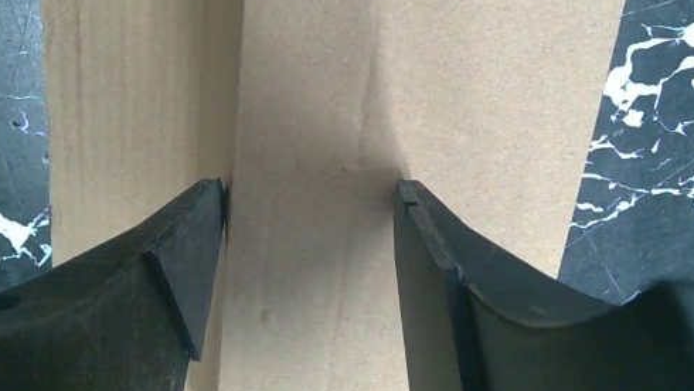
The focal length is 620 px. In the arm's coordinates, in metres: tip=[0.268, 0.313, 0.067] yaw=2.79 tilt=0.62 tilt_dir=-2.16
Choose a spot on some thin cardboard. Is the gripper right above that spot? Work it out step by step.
Thin cardboard: at (408, 21)
Where the gripper would land: (304, 192)
Gap right in the picture ≈ 0.023 m
Gap up in the picture ≈ 0.041 m
Picture right, in the arm's axes = (cos(yaw), sin(yaw)) = (cos(2.79), sin(2.79)) = (-0.939, 0.344)
Picture up, in the arm's axes = (-sin(yaw), cos(yaw)) = (-0.344, -0.939)
Move = gap right × picture right + gap up × picture up = 0.023 × (-0.939, 0.344) + 0.041 × (-0.344, -0.939) = (-0.036, -0.031) m
Goal = tip + move = (0.268, 0.313) + (-0.036, -0.031) = (0.232, 0.282) m
Length of the move = √((-0.036)² + (-0.031)²) = 0.048 m
Lined up (within 0.02 m)? 0.048 ≥ 0.02, so no
